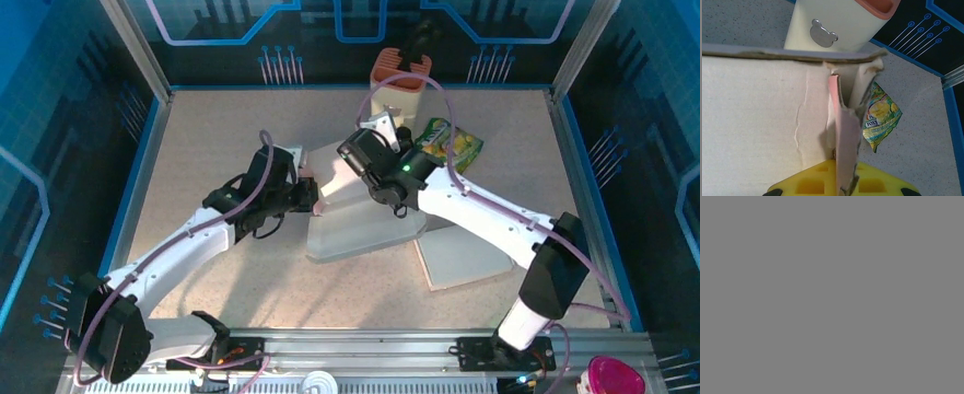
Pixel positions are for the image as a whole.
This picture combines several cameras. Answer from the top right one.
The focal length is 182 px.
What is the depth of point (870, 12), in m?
0.22
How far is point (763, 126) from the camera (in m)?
0.11
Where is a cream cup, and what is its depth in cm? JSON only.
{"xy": [837, 17], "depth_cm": 24.6}
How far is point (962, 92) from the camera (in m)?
0.62
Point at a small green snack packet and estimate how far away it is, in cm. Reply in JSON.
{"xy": [881, 116], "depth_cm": 37.7}
